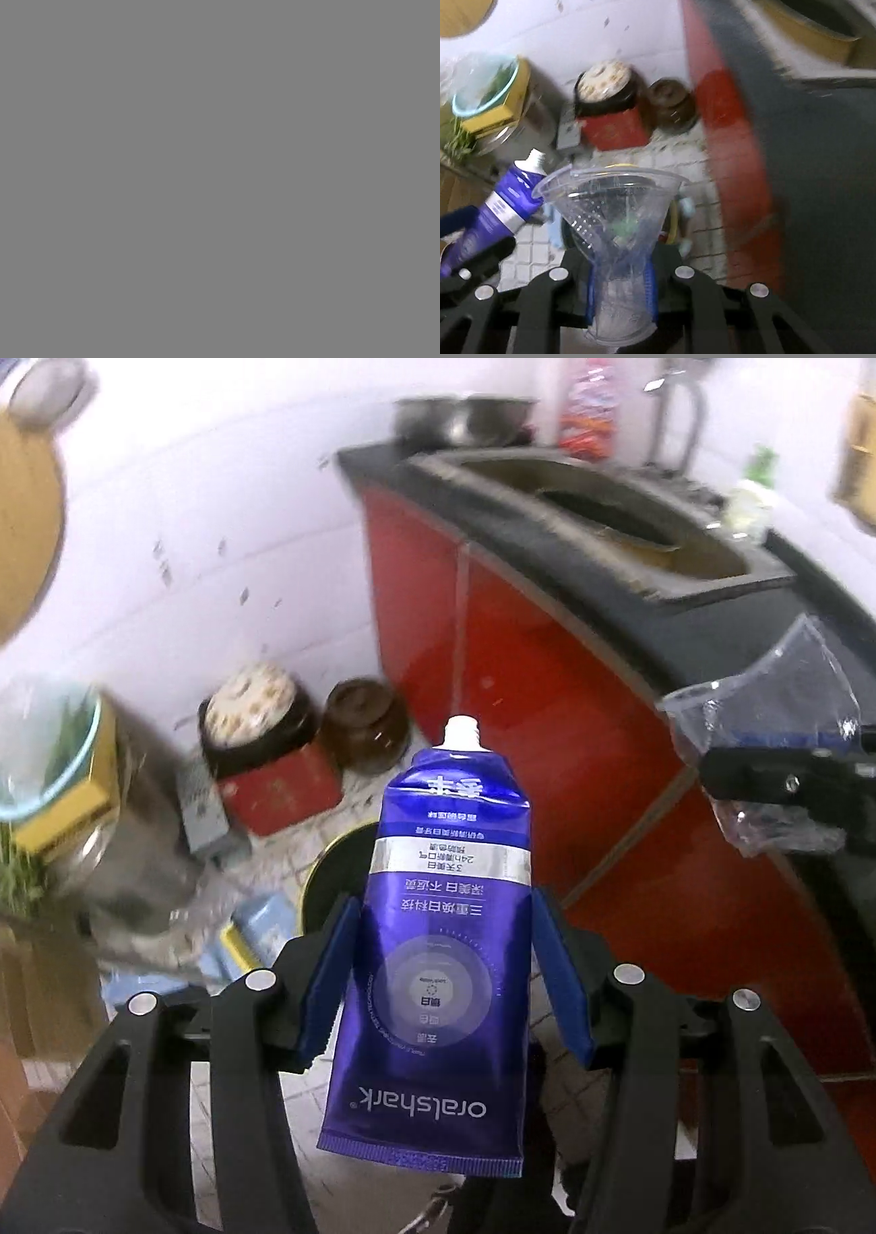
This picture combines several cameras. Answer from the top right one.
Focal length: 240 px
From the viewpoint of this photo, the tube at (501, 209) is 15.3 cm away.
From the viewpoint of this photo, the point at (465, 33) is 61.6 cm away.
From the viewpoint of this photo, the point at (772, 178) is 19.5 cm away.
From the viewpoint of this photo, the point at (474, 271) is 10.9 cm away.
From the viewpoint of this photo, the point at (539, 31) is 74.4 cm away.
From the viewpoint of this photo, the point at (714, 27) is 28.2 cm away.
